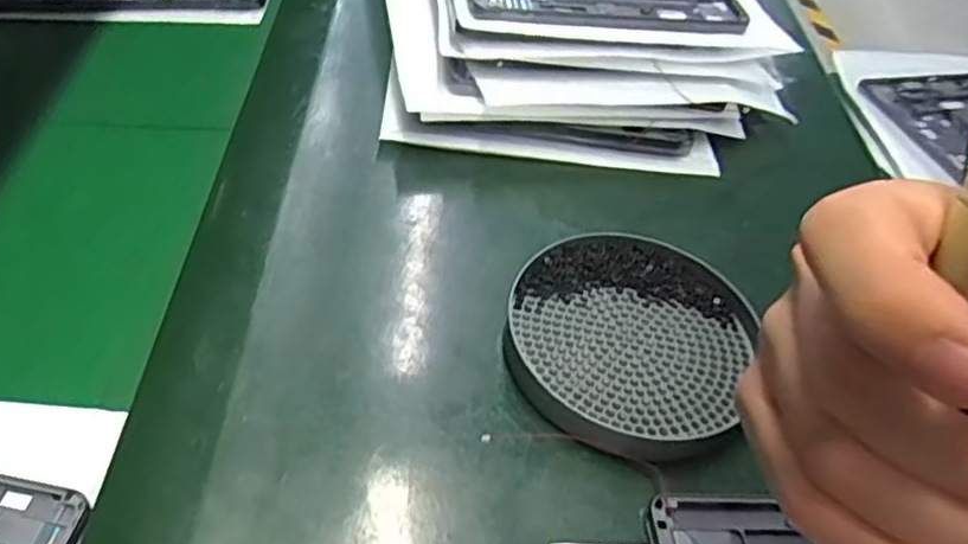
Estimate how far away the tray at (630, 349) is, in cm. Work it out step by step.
Edge pixels: (503, 337), (757, 337)
Actual span ≈ 11.8 cm
Span in pixels = 757 − 503 = 254 px
Focal length ≈ 740 px
Depth = focal length × actual span / span in pixels = 740 × 11.8 / 254 = 34.4 cm
